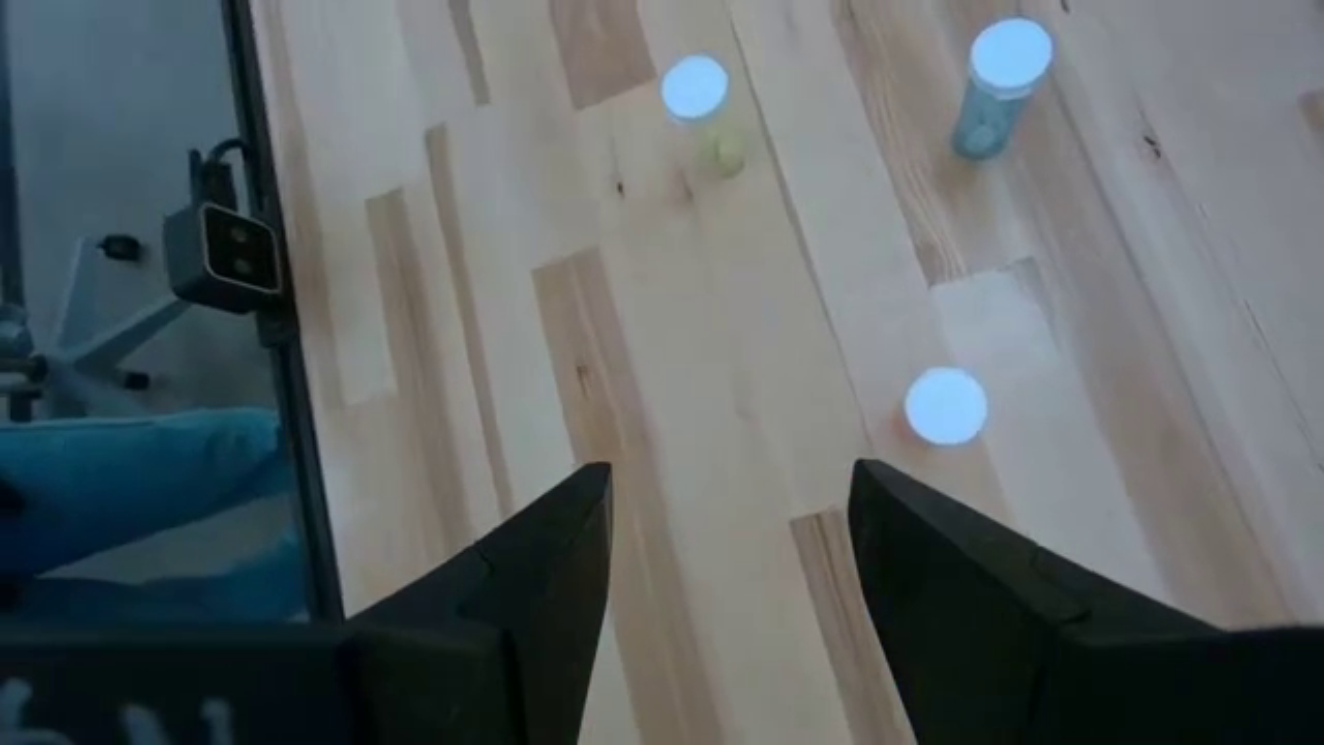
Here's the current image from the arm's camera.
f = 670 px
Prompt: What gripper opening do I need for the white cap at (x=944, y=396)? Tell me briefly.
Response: 2.6 cm wide.

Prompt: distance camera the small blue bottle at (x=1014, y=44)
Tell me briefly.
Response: I'd estimate 23.8 cm.

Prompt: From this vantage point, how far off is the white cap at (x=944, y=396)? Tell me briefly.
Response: I'd say 22.9 cm.

